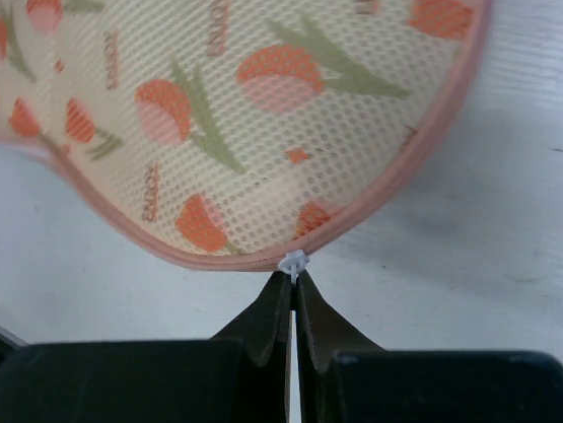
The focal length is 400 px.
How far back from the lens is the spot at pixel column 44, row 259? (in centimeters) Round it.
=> 35
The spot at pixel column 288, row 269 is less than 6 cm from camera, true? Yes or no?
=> no
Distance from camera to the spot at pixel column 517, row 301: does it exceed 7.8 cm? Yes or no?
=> yes
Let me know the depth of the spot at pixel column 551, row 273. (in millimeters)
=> 165
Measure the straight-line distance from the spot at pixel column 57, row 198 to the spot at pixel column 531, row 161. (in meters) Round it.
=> 0.32
